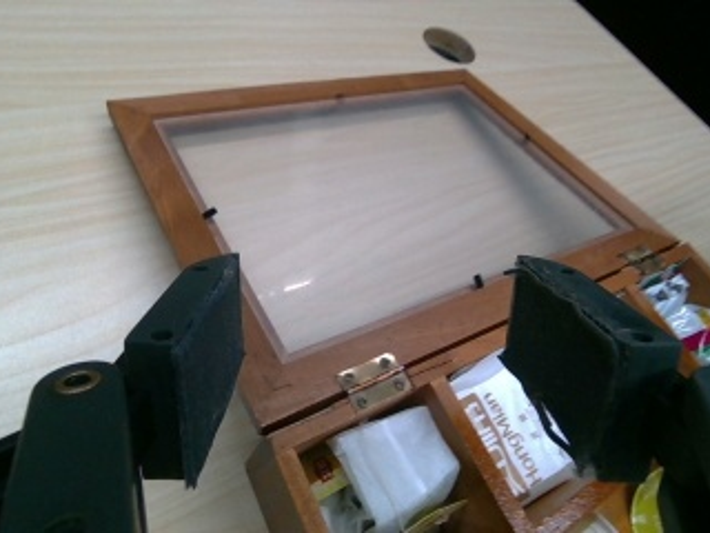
(1) Please report the distance between the lens and pixel (167, 52). Tell me briefly.
Solution: Around 29.9 cm.
(2) Give me the range from the camera to pixel (389, 265). Tell me briefly.
Solution: Depth: 26.5 cm.
(3) What's the range from the camera to pixel (396, 61)? Tell me briefly.
Solution: Close to 37.7 cm.
